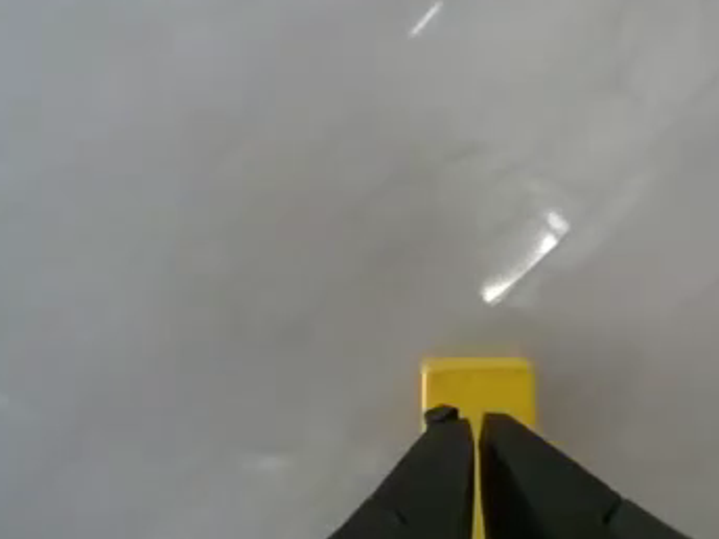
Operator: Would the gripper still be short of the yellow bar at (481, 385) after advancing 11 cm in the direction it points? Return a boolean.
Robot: false
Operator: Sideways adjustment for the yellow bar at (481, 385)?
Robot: The off-center distance of the yellow bar at (481, 385) from the gripper centerline is 0.5 cm to the right.
